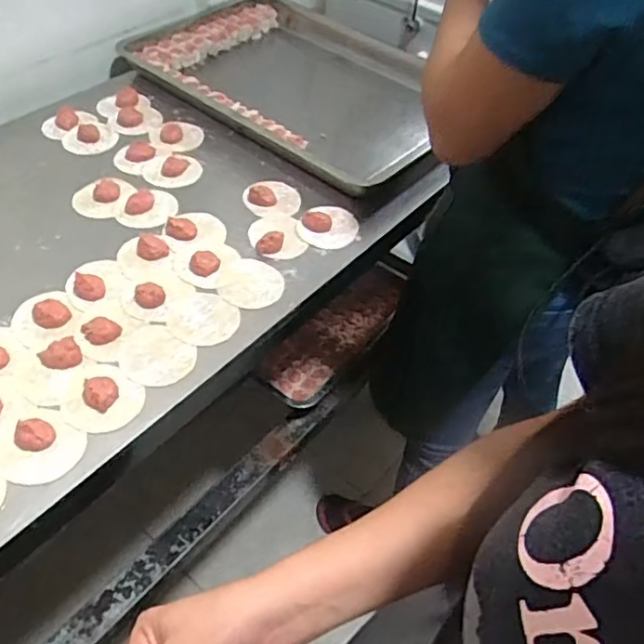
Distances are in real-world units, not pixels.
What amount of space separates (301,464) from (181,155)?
76.9 centimetres

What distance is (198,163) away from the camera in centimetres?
91.6

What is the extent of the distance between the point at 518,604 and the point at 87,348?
56.6 centimetres

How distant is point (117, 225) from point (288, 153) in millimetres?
268

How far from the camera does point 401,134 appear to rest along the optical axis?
1003mm

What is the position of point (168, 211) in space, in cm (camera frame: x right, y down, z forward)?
(-21.3, -15.3, 83.0)

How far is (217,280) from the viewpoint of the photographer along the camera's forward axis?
75.7cm

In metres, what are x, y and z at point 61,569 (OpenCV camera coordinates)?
(-0.541, 0.513, 1.268)

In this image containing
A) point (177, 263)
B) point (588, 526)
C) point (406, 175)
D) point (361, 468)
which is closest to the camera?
point (588, 526)

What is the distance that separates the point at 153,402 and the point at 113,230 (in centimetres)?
28.6

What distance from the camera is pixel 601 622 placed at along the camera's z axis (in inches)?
7.70

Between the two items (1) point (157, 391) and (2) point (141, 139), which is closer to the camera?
(1) point (157, 391)

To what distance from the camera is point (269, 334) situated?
2.368 ft

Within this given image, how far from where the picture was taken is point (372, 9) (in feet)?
4.187

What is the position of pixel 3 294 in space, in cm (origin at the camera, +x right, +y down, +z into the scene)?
(-38.2, -3.4, 71.6)

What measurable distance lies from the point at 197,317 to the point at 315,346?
426mm

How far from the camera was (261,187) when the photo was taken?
85.2 cm

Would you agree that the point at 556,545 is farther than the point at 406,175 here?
No

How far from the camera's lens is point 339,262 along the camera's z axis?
2.596ft

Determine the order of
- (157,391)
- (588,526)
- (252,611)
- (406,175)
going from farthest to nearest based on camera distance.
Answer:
(406,175), (157,391), (252,611), (588,526)

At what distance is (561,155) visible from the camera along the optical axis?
0.575 metres

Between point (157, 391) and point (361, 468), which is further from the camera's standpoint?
point (361, 468)

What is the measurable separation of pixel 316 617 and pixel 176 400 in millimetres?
327
